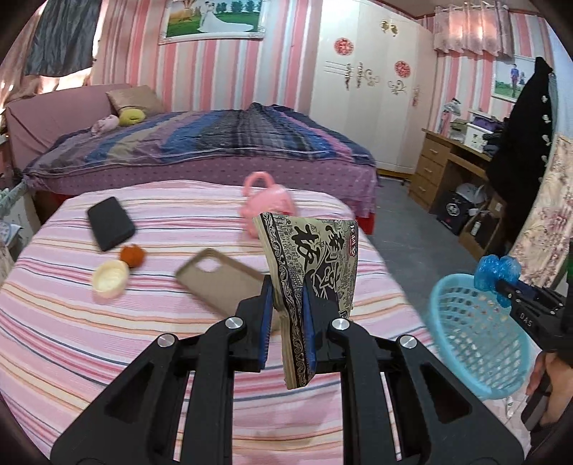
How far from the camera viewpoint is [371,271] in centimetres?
30.1

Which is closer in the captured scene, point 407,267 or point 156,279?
point 156,279

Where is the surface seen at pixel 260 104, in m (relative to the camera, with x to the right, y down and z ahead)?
(-0.313, -1.484, 2.379)

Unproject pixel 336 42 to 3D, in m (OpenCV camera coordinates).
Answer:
(0.503, -1.878, 1.615)

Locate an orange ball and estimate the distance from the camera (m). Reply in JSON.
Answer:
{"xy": [132, 255], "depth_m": 0.254}

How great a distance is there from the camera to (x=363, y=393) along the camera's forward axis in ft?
0.143

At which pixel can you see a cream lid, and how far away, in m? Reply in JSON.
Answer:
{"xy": [110, 278], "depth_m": 0.225}

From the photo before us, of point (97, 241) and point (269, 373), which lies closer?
point (269, 373)

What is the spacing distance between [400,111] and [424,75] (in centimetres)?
67.9

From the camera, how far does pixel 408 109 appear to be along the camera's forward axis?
2.075 m

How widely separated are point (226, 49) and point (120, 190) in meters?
2.618

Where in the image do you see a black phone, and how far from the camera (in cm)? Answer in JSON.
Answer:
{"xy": [109, 223], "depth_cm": 30.5}

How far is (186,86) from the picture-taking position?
2.140 meters

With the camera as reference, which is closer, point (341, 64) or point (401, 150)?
point (341, 64)

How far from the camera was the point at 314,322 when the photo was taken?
7.8cm

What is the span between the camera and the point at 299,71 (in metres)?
2.266

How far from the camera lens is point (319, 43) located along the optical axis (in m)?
1.618

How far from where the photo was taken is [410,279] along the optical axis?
102.0 cm

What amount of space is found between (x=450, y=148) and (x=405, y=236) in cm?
96.9

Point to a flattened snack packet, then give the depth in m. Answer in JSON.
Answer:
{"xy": [315, 264], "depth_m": 0.117}

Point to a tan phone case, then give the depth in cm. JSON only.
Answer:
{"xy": [224, 279], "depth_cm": 27.0}

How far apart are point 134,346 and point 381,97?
2693 mm

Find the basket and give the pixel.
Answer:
(476, 336)
